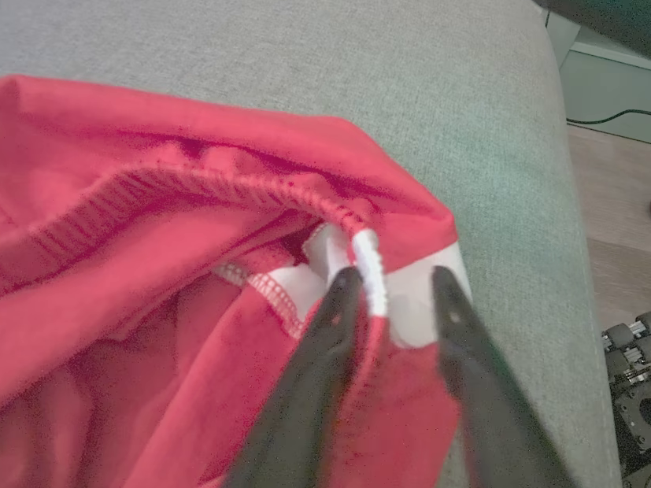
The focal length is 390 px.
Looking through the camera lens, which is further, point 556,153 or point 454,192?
point 556,153

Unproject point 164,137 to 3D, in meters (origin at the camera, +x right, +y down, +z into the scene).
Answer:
(-0.056, -0.038, 0.146)

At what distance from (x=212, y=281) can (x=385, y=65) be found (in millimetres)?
176

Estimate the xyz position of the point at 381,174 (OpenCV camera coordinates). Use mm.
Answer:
(19, -24, 130)

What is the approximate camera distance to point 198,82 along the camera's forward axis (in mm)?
217

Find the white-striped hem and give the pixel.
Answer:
[369,278]

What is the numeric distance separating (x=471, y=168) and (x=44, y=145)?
0.604 feet

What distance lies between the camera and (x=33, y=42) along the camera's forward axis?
237 millimetres

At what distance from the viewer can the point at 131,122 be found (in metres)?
0.14

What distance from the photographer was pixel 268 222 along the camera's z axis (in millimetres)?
134

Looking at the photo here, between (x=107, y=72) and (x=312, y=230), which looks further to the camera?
(x=107, y=72)

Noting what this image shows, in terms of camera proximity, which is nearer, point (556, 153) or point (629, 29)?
point (629, 29)

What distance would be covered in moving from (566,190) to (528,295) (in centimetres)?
8.2

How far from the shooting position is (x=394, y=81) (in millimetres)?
231

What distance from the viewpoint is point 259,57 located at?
0.23 m

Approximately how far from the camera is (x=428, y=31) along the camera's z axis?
10.49 inches

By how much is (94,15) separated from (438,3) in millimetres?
236

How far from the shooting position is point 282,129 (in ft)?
0.45
